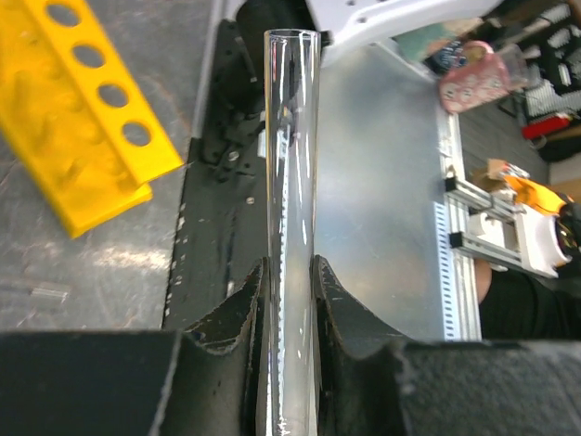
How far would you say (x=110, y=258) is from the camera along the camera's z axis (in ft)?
1.059

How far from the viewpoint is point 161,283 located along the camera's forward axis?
34.5 centimetres

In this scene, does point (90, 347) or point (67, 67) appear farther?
point (67, 67)

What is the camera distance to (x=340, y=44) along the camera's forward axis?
1.081 feet

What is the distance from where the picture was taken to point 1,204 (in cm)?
28.4

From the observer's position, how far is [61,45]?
0.819ft

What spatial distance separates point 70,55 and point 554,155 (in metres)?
4.481

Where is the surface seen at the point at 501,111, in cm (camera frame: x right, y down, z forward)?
(200.3, -100.8, 338.4)

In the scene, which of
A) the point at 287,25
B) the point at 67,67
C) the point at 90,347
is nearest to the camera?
the point at 90,347

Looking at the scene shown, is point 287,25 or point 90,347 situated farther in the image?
point 287,25

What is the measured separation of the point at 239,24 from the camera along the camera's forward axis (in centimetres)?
33.6

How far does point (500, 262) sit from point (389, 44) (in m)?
0.500

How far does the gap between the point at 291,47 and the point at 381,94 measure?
57.7 cm

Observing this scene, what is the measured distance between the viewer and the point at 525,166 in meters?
3.420

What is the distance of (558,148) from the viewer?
3.580 m

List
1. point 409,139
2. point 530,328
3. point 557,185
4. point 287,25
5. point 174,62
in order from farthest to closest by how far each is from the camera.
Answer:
point 557,185, point 530,328, point 409,139, point 174,62, point 287,25

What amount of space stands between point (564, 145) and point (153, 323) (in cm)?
434.6

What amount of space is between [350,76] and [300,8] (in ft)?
0.960

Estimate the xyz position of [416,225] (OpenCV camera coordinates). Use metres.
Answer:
(0.215, 0.014, 0.619)

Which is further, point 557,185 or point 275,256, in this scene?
point 557,185

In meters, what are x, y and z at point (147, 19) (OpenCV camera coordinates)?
(-0.157, -0.217, 0.397)

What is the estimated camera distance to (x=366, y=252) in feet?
1.725

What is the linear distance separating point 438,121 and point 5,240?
74.4 cm
